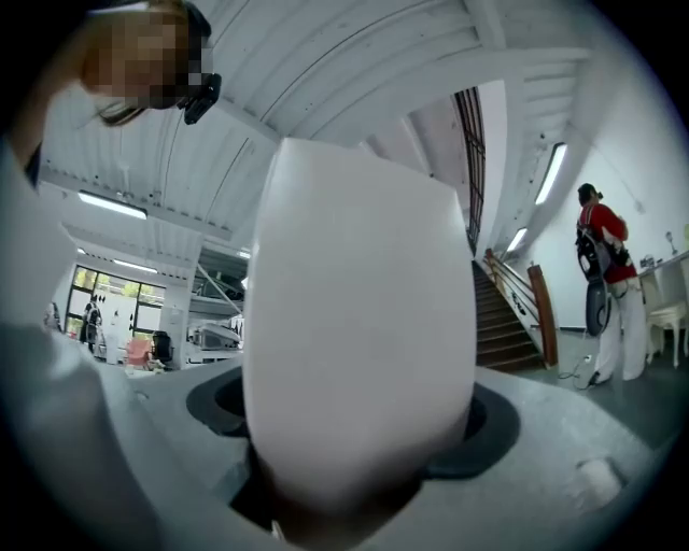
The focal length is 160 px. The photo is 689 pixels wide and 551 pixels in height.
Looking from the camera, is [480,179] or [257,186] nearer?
[257,186]

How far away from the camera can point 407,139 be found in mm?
4377

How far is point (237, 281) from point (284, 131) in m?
1.490

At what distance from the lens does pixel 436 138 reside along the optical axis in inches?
161.55

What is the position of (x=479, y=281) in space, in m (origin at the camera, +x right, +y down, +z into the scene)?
(3.634, 0.132, 3.736)

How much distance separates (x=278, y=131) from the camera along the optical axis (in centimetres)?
118.6

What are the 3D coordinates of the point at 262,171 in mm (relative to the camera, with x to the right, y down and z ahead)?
(-987, -1224, 1575)

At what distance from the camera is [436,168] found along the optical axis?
209.27 inches

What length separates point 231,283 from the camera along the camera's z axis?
1.220 m

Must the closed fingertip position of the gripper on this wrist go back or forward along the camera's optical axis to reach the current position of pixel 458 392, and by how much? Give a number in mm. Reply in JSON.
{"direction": "back", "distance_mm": 57}

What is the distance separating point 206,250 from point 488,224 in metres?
4.527

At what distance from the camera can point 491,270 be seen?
11.080 feet

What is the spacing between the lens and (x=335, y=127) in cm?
112.3

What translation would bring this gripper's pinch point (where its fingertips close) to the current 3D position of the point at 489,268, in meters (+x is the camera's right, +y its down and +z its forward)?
(3.949, -0.279, 3.552)

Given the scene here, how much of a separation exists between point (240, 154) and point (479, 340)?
4.222 metres

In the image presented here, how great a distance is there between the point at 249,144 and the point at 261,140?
30.0 centimetres

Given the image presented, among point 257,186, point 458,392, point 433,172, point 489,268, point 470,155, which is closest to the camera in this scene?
point 458,392

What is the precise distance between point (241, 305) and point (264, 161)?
1529 mm

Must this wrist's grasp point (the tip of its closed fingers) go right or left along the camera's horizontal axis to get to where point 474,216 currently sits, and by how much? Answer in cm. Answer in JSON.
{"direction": "right", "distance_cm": 370.7}

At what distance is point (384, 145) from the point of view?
4.671 meters

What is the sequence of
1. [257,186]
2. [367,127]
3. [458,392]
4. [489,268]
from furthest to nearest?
1. [489,268]
2. [257,186]
3. [367,127]
4. [458,392]

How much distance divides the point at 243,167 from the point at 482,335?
4254mm

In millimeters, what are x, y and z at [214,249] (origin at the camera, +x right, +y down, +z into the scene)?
(-1139, -237, 1166)

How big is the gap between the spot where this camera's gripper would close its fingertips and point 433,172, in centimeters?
779.5

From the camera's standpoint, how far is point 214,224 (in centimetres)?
225.1

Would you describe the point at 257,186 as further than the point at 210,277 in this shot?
Yes
